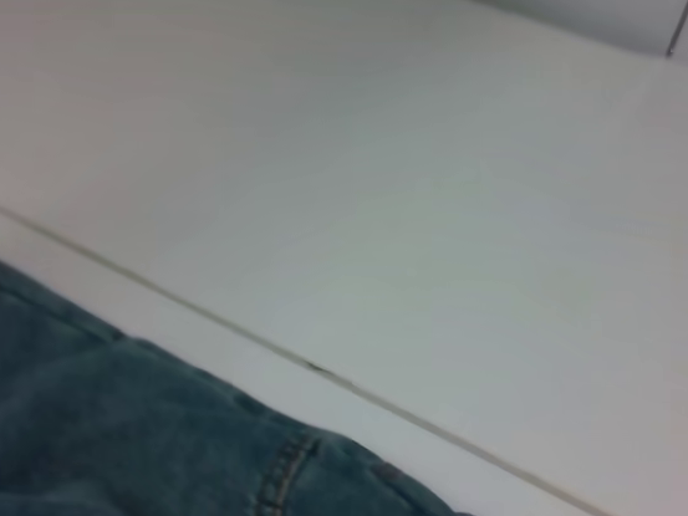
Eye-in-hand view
Which lies at a shorter distance from the camera: the point at (72,66) or the point at (228,378)? Return JSON. Answer: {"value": "point at (228,378)"}
Less than 0.73 m from the camera: is that where the point at (70,417) is? Return JSON. Answer: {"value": true}
Tell me how far into the scene the point at (499,362) sits, measured from the camera. Answer in metres. A rough figure will do. Return JSON. Answer: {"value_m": 0.40}
